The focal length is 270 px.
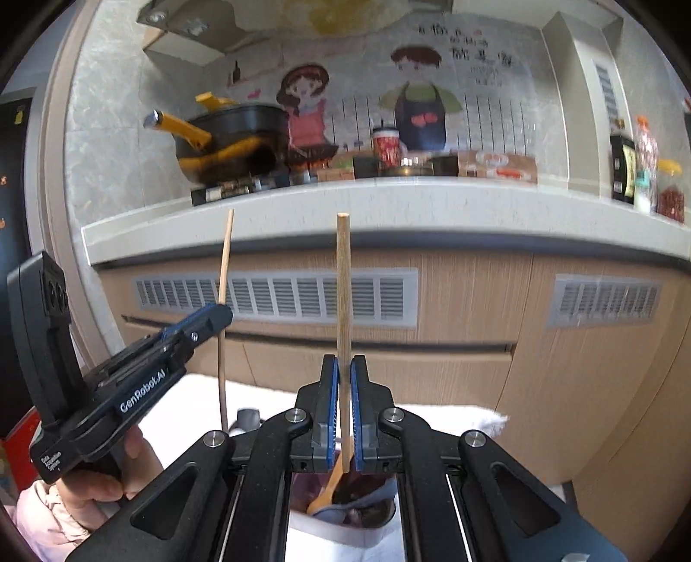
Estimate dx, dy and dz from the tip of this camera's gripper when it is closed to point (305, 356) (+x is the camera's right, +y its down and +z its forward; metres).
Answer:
(-0.061, 0.062, 0.281)

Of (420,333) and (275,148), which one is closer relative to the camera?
(420,333)

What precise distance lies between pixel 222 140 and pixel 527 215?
566mm

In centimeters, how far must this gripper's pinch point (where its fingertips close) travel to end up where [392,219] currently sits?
19.1

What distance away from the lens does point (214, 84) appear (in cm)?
74.0

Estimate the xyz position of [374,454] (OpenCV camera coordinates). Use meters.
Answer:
(0.009, 0.046, 0.067)

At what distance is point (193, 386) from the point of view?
45.7 centimetres

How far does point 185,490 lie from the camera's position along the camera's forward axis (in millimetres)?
47

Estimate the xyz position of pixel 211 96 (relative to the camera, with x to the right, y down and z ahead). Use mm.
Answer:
(-291, -433, 411)

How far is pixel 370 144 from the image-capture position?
749 millimetres

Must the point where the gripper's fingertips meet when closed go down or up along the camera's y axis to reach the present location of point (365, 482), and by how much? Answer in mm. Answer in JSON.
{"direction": "down", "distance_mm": 141}

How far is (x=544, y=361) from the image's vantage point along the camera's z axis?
1.025ft

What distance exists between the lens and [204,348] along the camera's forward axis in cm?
47.3

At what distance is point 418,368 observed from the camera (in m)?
0.368

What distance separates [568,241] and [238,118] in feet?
2.078

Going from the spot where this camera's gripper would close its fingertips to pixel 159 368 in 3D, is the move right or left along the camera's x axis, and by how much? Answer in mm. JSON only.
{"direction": "left", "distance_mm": 96}

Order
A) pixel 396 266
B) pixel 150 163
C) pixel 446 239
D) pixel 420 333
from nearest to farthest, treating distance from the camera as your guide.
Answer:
pixel 446 239
pixel 396 266
pixel 420 333
pixel 150 163

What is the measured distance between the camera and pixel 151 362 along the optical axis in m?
0.106

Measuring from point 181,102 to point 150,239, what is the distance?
76.1cm

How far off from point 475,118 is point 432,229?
68.0 cm

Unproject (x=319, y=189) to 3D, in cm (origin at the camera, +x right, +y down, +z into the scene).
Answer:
(-2.7, -11.5, 27.8)

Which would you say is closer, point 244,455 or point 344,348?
point 244,455

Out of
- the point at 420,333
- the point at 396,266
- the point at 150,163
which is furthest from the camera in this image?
the point at 150,163

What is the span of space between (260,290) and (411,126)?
0.691 meters

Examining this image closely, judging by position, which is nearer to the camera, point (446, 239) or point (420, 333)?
point (446, 239)

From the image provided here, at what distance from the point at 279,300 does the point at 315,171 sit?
2.002 feet

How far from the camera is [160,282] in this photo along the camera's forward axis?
1.426ft
